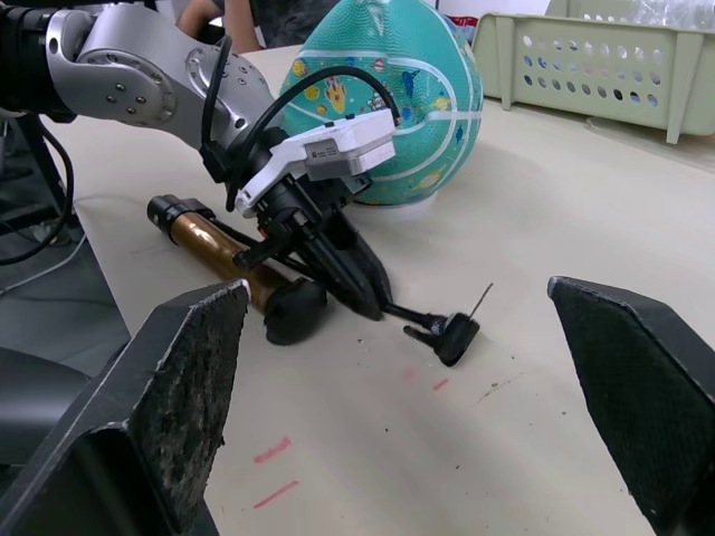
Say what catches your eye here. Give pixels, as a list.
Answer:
- needle (480, 299)

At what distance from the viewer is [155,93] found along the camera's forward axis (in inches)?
10.25

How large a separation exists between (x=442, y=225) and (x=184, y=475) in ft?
1.089

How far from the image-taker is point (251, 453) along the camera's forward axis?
0.224 meters

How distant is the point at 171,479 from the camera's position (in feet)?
0.208

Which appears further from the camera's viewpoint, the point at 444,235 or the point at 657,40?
the point at 657,40

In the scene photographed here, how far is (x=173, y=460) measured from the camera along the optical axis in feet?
0.212

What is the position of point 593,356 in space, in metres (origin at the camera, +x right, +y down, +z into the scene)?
(0.046, 0.018, 0.085)

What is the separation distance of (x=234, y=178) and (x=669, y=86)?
0.477m

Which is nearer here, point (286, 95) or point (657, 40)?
point (286, 95)

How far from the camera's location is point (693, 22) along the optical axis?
0.479 meters

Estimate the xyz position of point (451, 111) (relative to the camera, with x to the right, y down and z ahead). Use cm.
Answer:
(6.8, -11.0, 31.3)

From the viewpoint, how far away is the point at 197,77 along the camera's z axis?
0.268 meters

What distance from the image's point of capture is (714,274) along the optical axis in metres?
0.318

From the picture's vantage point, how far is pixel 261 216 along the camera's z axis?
0.904 ft

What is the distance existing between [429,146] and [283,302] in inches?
6.01

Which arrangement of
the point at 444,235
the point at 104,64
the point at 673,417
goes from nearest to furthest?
1. the point at 673,417
2. the point at 104,64
3. the point at 444,235

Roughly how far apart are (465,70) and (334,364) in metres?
0.229
